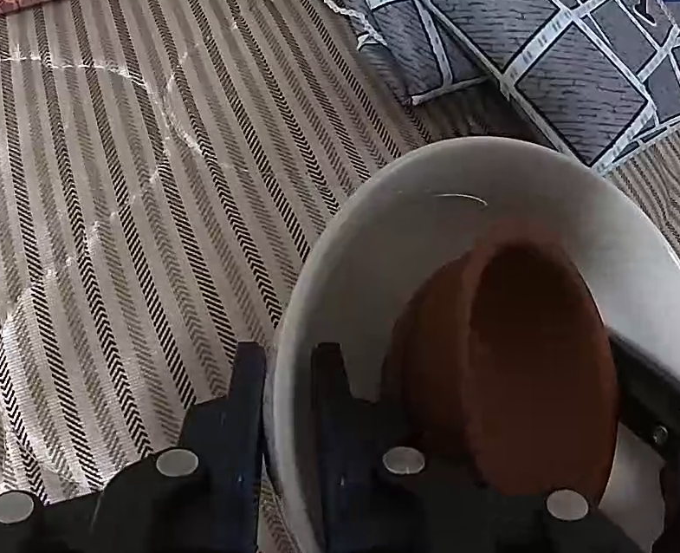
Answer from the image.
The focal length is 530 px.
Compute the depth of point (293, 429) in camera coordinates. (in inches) 3.3 in.
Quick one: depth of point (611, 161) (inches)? 6.2 in.
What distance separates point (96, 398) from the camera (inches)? 5.1 in.
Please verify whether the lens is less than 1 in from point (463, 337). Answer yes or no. No.
